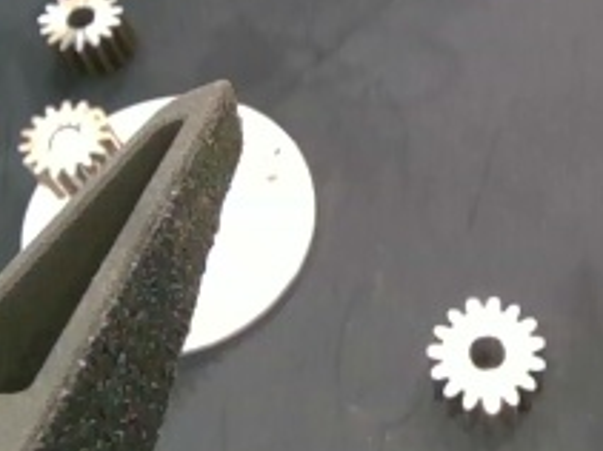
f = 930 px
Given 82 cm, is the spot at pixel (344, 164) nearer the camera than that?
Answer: Yes
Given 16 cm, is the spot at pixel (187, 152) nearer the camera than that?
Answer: Yes
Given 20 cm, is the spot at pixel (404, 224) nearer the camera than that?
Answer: No
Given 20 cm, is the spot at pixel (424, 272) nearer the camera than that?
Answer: No
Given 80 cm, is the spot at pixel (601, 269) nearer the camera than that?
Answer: Yes
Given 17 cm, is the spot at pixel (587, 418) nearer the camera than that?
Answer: No
